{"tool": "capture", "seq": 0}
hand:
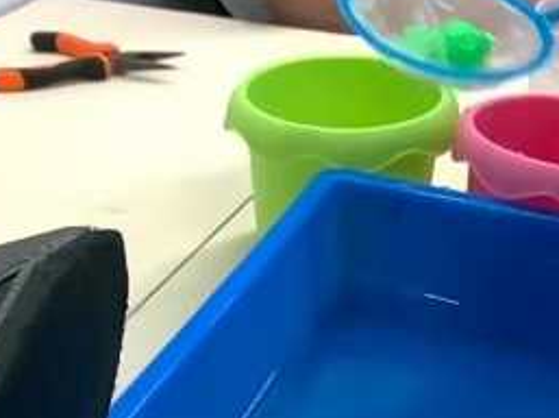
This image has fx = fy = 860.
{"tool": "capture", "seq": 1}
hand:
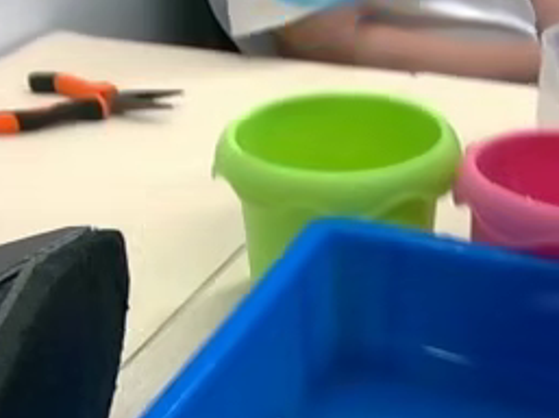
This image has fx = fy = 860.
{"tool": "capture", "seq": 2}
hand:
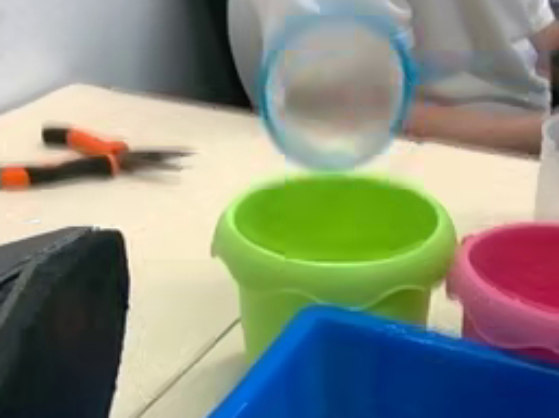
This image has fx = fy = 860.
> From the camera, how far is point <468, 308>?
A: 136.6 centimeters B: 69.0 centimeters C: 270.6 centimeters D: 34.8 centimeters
D
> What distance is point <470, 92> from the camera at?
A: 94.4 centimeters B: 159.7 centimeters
A
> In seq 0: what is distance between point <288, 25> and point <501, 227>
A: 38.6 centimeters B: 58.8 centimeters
B
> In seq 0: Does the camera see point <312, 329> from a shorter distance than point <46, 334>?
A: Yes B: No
B
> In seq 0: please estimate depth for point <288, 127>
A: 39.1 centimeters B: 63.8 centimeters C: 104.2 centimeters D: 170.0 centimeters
A
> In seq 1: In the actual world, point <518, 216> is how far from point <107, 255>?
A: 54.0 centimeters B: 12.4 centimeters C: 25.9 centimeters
C
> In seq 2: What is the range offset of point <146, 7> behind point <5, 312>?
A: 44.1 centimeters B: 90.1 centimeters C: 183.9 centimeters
B
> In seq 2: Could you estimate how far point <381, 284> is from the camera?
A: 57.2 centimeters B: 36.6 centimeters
B
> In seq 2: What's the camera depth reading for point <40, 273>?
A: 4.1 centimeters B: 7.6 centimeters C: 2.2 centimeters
B
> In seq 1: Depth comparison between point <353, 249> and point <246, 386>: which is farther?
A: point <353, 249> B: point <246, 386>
A
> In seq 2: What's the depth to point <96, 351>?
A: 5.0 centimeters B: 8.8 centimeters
B
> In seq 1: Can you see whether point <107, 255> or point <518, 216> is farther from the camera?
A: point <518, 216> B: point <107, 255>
A
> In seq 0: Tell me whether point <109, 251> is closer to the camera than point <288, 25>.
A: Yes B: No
A
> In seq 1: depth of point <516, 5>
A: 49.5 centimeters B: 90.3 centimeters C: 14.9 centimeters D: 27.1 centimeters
B
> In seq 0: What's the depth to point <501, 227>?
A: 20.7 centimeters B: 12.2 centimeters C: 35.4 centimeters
C
